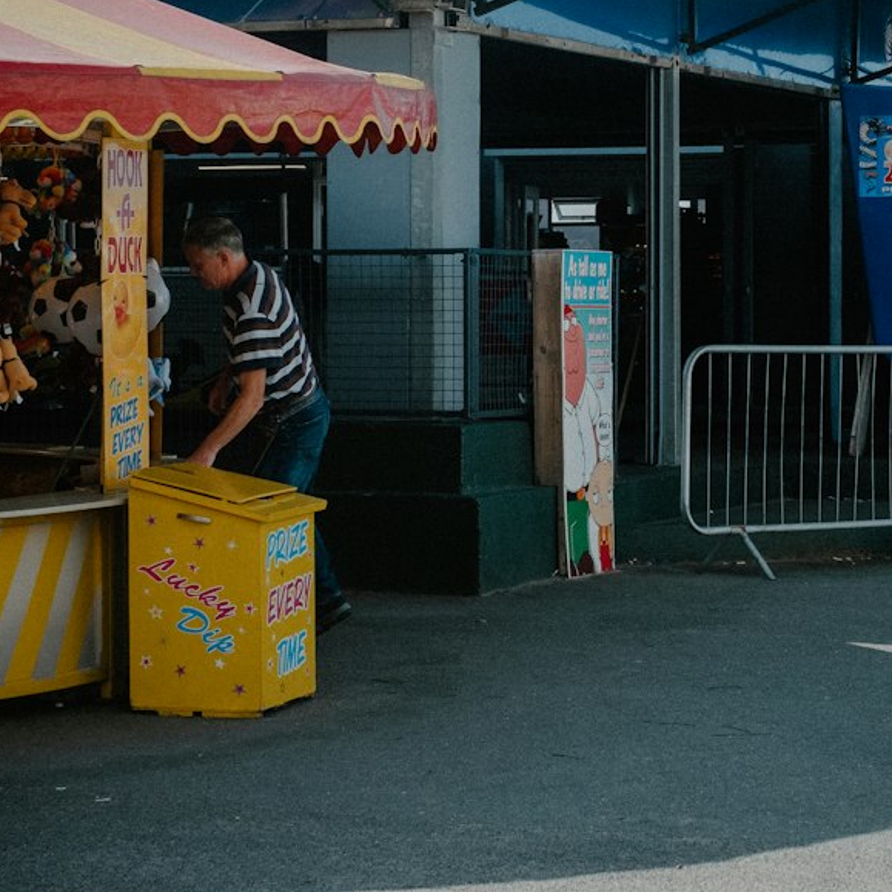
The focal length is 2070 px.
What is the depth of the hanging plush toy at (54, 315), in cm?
873.4
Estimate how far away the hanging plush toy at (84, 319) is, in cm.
843.0
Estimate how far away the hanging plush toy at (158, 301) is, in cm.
875.8
